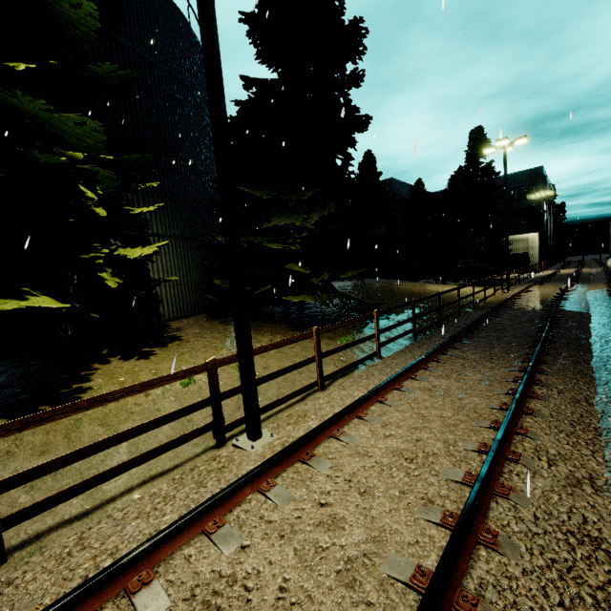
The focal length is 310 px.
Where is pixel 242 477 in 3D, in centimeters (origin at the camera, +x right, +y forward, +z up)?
(-71, 345, -194)

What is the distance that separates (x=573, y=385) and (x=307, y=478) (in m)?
5.36

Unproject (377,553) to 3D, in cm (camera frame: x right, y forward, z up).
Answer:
(62, 263, -213)

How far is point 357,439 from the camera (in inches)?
173

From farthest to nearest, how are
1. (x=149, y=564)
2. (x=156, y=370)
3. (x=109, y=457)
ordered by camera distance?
(x=156, y=370) → (x=109, y=457) → (x=149, y=564)

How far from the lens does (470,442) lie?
407 centimetres

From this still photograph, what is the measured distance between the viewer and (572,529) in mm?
2744

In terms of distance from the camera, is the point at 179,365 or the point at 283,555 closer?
the point at 283,555

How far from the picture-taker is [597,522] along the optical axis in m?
2.82

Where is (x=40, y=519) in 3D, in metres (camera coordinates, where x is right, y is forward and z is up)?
(-3.03, 3.49, -2.45)

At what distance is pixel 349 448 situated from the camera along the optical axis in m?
4.22

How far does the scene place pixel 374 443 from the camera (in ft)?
14.1

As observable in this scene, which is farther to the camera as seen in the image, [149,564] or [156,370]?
[156,370]

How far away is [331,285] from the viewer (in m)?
12.1

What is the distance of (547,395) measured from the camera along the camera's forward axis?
5234 millimetres

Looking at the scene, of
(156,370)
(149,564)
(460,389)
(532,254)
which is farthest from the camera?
(532,254)

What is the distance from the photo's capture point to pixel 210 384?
4.71m

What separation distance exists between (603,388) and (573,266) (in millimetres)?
53378

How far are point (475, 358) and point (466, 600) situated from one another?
6.31m

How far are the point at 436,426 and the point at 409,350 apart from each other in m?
4.54

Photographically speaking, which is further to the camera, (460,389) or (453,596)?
(460,389)

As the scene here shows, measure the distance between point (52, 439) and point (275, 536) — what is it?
3.84 m

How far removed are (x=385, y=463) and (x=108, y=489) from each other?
11.9ft
